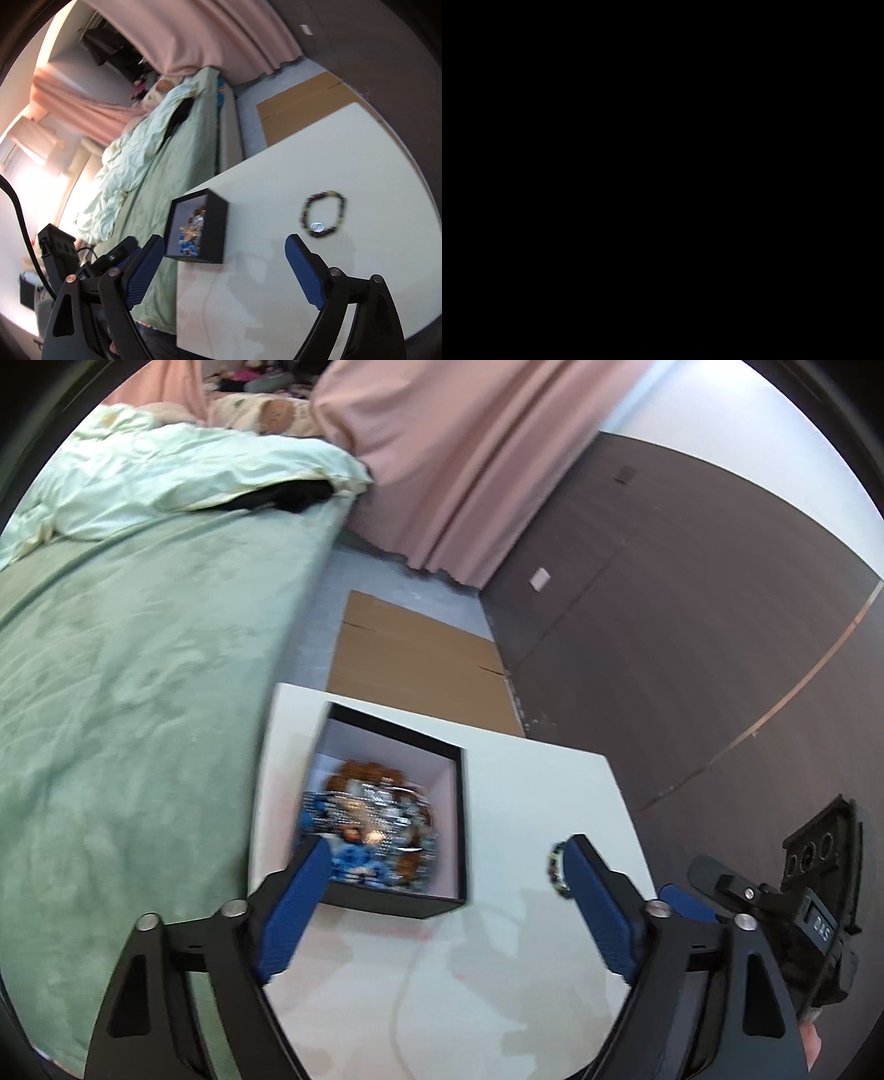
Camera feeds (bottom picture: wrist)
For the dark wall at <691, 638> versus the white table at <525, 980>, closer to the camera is the white table.
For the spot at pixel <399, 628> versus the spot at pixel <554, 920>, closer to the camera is the spot at pixel <554, 920>.
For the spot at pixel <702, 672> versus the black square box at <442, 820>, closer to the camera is the black square box at <442, 820>.
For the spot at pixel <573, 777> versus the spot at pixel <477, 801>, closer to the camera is the spot at pixel <477, 801>.
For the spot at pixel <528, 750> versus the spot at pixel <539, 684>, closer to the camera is the spot at pixel <528, 750>.
